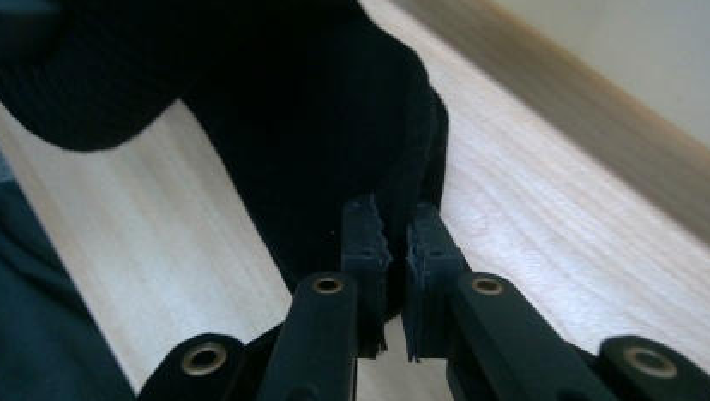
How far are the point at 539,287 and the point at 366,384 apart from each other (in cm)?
6.4

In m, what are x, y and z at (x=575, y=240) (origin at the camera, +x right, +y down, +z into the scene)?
(0.071, 0.013, 0.120)

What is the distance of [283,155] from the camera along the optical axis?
119 millimetres

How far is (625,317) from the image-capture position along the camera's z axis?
11.2 cm

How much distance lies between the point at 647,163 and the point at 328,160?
0.104 m

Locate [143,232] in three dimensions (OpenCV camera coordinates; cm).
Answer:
(-8.6, 1.3, 15.1)

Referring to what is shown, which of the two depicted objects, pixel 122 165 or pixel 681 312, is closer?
pixel 681 312

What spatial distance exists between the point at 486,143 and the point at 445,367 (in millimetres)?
77

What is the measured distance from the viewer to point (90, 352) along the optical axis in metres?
0.217

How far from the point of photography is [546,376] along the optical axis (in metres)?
0.049

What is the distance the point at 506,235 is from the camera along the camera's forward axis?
12.4cm

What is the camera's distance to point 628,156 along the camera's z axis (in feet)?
0.402

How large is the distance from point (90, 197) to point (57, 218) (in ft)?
0.057

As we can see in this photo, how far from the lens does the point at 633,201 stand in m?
0.119

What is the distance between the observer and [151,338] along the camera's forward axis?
0.456 ft

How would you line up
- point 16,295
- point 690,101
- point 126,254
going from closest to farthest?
point 690,101
point 126,254
point 16,295

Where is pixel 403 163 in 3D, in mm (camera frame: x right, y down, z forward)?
(13, -10, 102)

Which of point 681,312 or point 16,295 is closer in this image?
point 681,312

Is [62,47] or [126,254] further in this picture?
[126,254]

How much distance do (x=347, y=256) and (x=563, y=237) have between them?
8.2 centimetres

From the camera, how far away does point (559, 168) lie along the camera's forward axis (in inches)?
4.96

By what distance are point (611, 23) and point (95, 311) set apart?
203 mm

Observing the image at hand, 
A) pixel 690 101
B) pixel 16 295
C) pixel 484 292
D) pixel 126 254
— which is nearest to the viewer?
pixel 484 292
